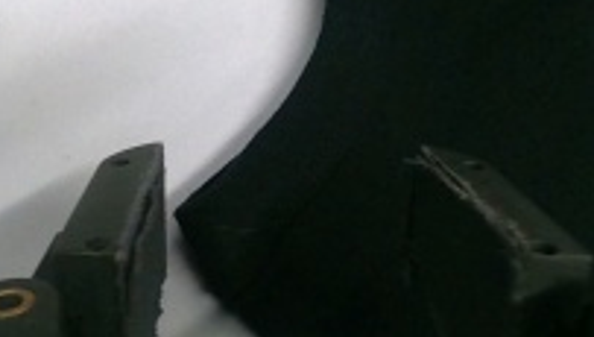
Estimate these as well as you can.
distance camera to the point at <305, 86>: 135 millimetres
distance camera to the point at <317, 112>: 133 millimetres
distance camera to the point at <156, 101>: 125 millimetres
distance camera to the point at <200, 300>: 109 millimetres
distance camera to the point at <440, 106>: 144 millimetres
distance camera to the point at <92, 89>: 122 millimetres
